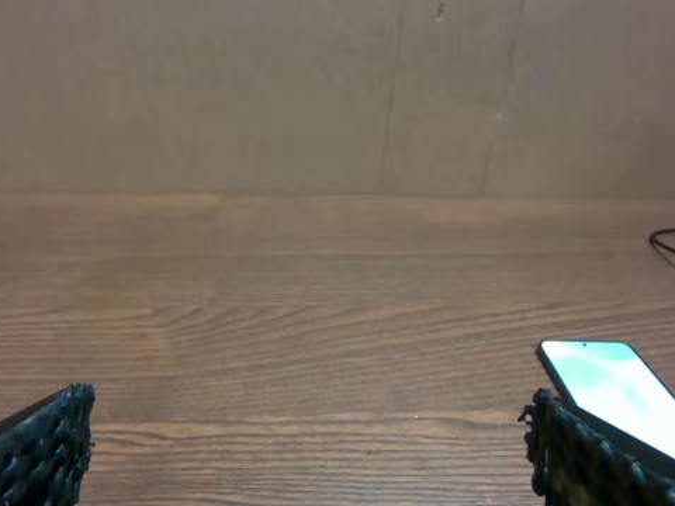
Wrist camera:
**Estimate how much forward motion is left before the fingertips draw even with the phone. Measure in cm. No need to be exact.**
18 centimeters

**Left or right: where is the phone relative to the jaws?**
right

